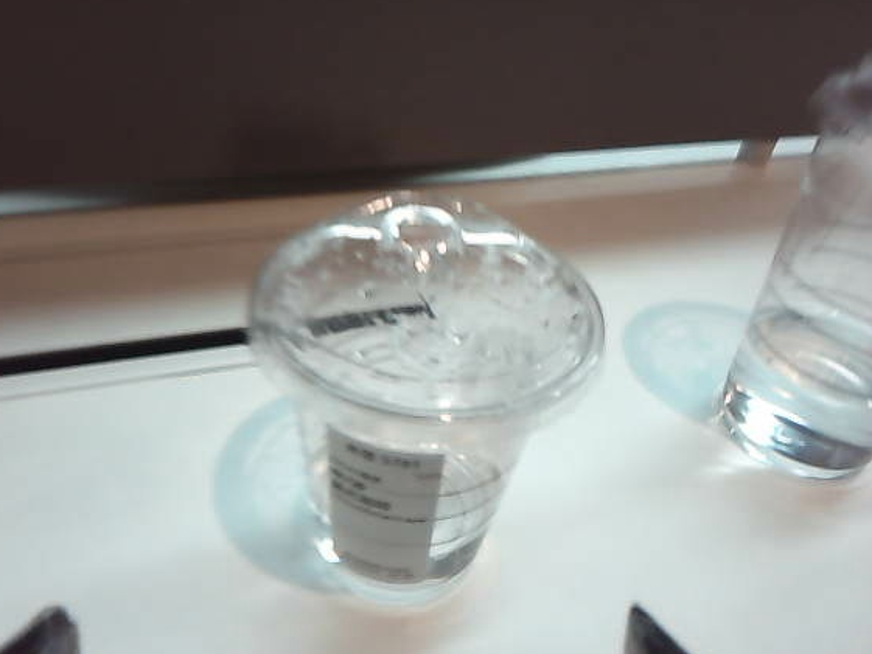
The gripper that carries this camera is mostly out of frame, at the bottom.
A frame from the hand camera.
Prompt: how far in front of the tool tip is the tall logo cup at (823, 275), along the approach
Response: Estimated 17.6 cm.

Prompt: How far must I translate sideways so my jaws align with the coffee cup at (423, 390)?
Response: Probably 1.1 cm right.

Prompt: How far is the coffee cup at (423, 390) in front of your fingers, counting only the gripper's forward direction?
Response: I'd say 8.6 cm.

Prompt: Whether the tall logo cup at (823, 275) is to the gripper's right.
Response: yep

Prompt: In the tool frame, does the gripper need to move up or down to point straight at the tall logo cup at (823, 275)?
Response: It's down.

